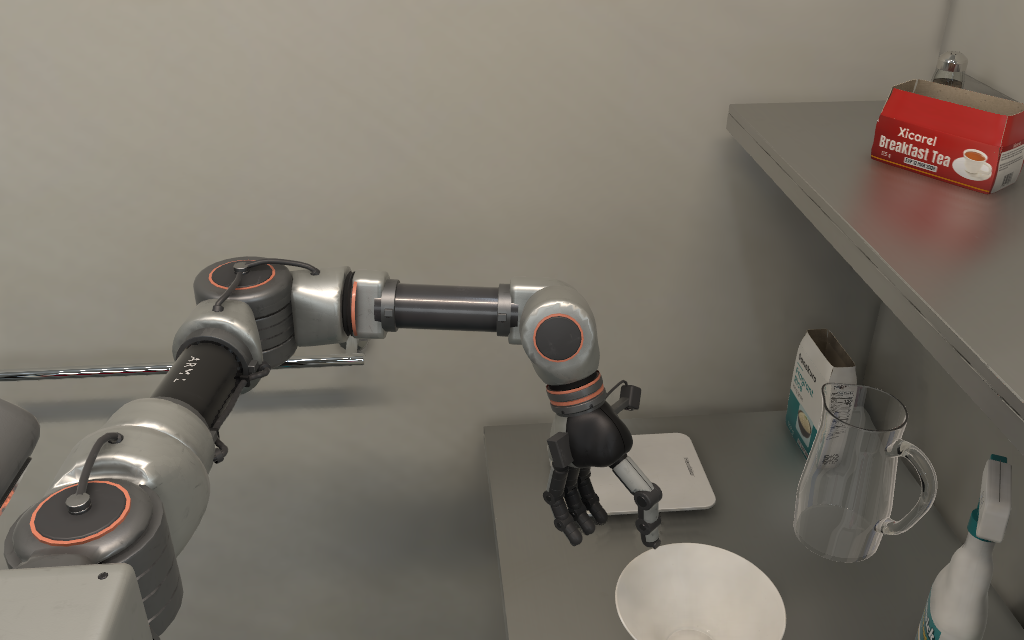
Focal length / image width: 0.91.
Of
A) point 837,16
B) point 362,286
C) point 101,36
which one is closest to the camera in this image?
point 362,286

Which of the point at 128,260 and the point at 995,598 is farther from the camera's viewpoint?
the point at 128,260

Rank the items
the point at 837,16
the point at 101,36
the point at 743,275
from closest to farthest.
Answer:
1. the point at 101,36
2. the point at 837,16
3. the point at 743,275

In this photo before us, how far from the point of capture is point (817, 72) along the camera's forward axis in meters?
1.259

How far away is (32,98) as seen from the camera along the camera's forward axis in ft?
3.863

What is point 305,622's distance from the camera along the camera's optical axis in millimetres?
1679

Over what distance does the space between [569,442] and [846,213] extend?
0.355 meters

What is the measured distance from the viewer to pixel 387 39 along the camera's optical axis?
1.183 m

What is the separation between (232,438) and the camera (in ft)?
4.805

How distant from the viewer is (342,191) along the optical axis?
1.279 meters

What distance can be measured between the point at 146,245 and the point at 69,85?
0.754 feet

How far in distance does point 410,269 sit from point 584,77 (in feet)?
1.194

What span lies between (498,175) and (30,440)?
949 millimetres

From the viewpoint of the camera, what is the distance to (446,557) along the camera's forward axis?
5.359 ft

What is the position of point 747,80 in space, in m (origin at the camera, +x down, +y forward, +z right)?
(-0.321, 1.255, 0.316)

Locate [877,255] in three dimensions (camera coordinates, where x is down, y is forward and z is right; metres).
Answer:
(-0.057, 0.833, 0.325)

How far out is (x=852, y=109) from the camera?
1198 millimetres

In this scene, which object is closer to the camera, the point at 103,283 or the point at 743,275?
the point at 103,283

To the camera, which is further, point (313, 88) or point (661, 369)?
point (661, 369)

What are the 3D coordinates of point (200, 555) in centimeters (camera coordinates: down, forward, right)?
(39.7, 157.7, -52.5)

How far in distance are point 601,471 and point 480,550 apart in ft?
1.254

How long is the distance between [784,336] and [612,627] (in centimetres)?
57.4

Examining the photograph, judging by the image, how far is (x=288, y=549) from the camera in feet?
5.215
